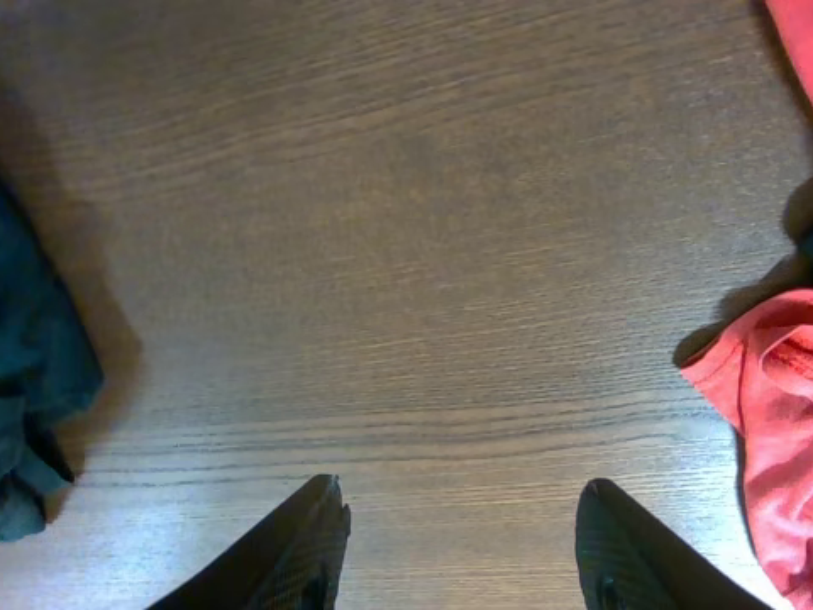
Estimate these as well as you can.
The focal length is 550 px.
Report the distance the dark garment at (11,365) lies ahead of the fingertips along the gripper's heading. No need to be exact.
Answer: About 18 cm along the axis.
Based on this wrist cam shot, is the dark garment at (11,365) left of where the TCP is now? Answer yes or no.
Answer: yes
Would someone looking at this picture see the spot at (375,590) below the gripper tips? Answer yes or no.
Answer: Yes.
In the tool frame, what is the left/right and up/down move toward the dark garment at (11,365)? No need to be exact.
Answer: It's 25 cm to the left and 8 cm down in the gripper's frame.
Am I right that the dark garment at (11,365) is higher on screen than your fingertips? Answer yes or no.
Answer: Yes.
